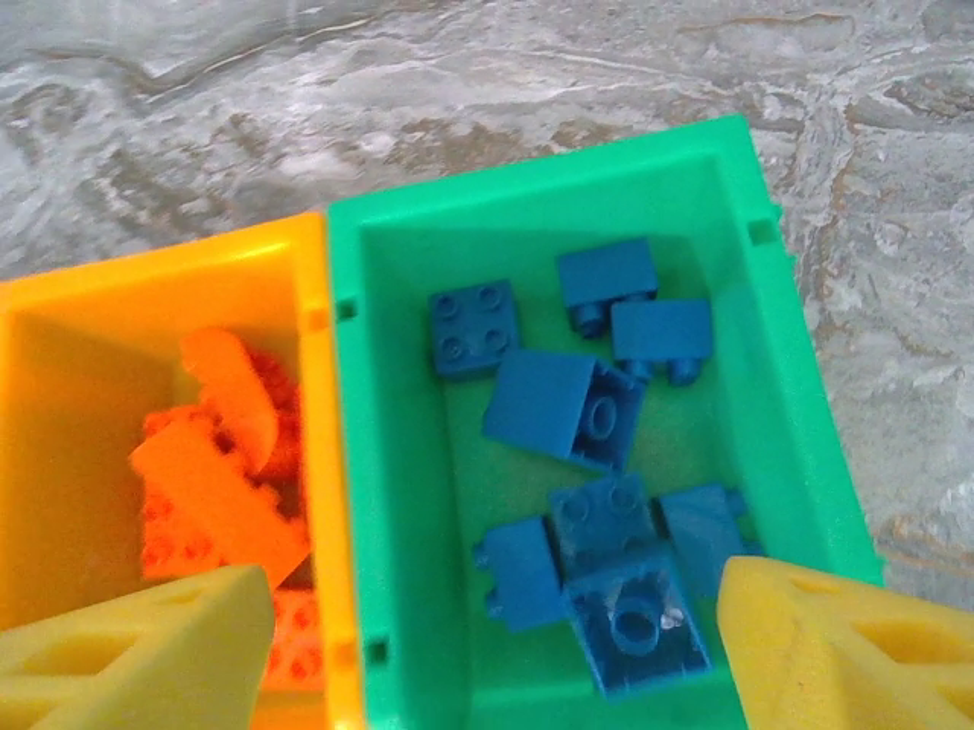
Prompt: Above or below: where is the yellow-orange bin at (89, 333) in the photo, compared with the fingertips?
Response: In the photo, the yellow-orange bin at (89, 333) is above the fingertips.

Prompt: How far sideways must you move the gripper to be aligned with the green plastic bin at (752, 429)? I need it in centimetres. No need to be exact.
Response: 7 centimetres to the right, more or less.

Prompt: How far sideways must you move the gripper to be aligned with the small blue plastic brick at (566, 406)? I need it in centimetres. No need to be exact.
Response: 2 centimetres to the right, more or less.

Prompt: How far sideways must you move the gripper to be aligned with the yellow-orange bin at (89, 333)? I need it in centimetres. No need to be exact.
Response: 14 centimetres to the left, more or less.

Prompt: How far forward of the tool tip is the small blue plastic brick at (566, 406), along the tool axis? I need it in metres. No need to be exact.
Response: Roughly 0.09 metres ahead of the tips.

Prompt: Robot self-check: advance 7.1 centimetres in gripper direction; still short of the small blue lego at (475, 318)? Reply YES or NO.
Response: YES

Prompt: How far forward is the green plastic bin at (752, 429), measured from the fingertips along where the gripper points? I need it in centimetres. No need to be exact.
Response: Approx. 7 centimetres.

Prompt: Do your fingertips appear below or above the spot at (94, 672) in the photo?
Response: The fingertips appear above the spot at (94, 672) in the photo.

